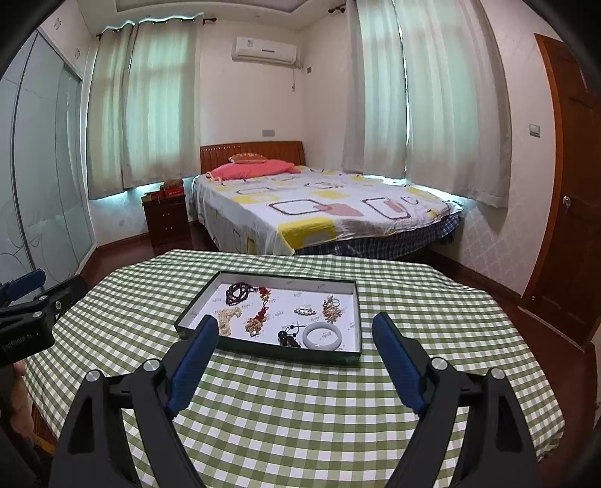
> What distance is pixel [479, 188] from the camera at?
114.0 cm
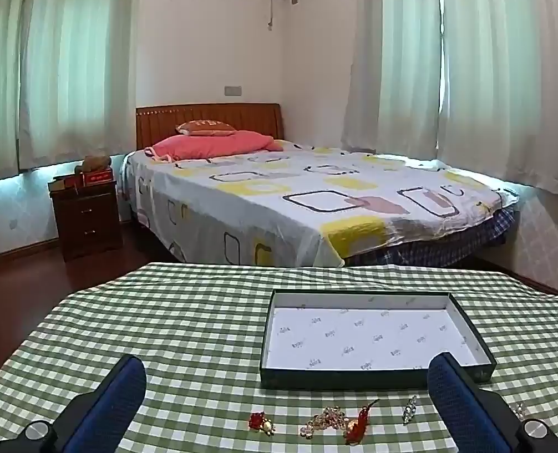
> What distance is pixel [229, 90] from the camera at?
286.3 cm
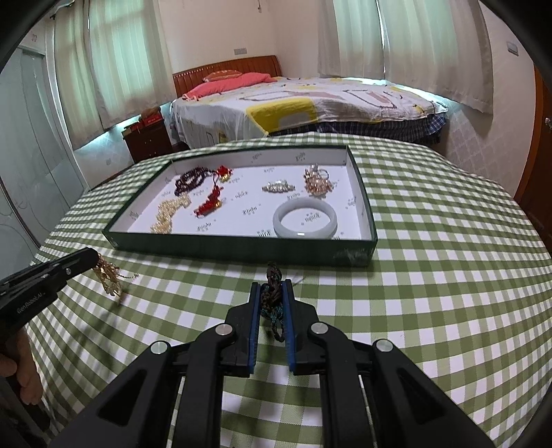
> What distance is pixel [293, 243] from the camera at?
17.0 cm
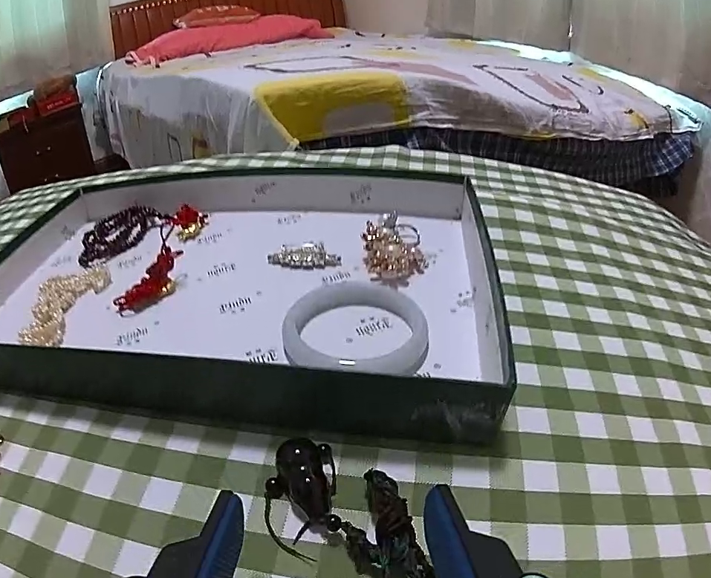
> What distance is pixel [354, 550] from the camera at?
13.1 cm
